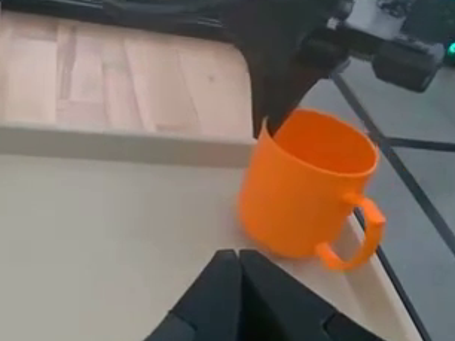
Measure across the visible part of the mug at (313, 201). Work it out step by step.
Real size ≈ 11.0 cm
Opposite edges: (300, 257), (335, 118)
Apparent size = sqrt((335 - 300)^2 + (257 - 118)^2) = 143 px
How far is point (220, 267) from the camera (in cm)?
9.7
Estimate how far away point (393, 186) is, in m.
2.05
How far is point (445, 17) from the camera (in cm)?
300.2
